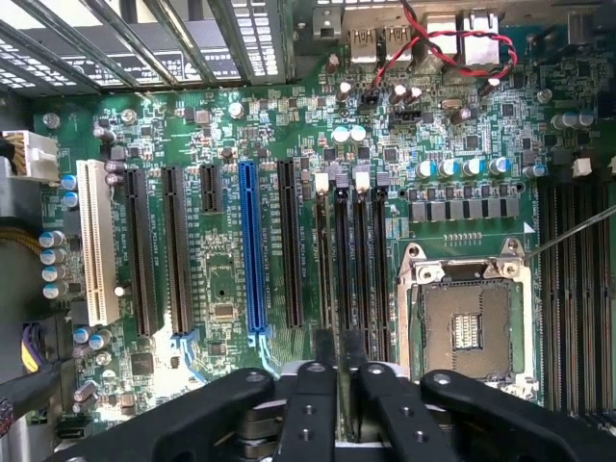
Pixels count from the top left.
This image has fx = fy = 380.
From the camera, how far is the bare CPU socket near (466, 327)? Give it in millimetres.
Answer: 212 millimetres
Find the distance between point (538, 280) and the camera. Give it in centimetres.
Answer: 21.4 centimetres
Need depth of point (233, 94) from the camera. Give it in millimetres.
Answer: 207 millimetres
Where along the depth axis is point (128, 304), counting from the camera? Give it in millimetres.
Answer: 210 millimetres
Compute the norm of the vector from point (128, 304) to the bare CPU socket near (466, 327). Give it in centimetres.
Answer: 19.0 centimetres
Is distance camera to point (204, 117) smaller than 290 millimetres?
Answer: yep
